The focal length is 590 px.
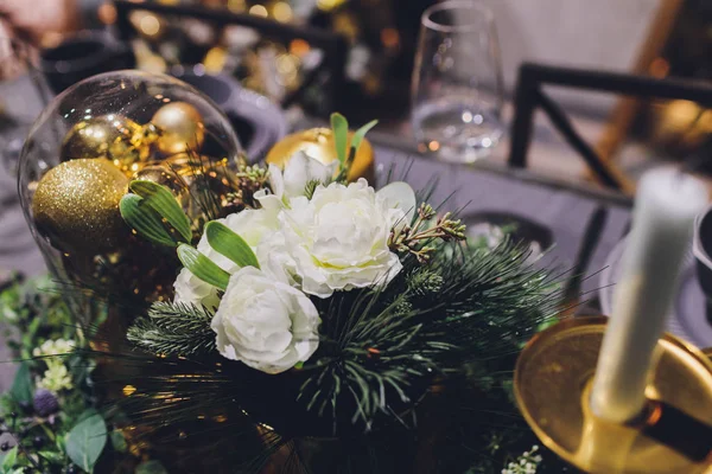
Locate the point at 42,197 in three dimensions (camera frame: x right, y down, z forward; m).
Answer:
(-0.26, -0.03, 0.48)

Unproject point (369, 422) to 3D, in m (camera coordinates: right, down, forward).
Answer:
(0.01, 0.10, 0.33)

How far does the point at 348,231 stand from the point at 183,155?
231 mm

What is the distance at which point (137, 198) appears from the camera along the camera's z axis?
0.40 m

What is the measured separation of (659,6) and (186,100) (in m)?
1.66

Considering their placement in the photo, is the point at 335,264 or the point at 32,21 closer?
the point at 335,264

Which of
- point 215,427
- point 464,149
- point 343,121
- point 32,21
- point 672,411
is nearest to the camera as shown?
point 672,411

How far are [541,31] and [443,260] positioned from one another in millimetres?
1907

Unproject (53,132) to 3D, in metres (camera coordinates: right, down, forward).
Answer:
(-0.28, -0.10, 0.55)

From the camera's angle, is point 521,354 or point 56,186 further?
point 56,186

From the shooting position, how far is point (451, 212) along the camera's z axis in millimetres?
402

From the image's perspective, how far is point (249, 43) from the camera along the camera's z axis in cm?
172

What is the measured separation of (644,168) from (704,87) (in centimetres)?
121

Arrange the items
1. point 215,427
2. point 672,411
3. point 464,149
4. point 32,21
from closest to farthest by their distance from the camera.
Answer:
point 672,411 → point 215,427 → point 464,149 → point 32,21

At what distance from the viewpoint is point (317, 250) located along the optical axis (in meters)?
0.35

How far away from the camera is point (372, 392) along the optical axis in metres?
0.35

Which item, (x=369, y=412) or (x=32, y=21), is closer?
(x=369, y=412)

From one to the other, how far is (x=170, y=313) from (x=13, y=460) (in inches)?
9.7

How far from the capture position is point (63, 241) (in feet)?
1.63

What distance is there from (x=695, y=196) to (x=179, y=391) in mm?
317

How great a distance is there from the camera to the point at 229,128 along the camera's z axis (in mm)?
600

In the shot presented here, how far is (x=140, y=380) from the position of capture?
16.0 inches

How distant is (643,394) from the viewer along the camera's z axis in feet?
0.99
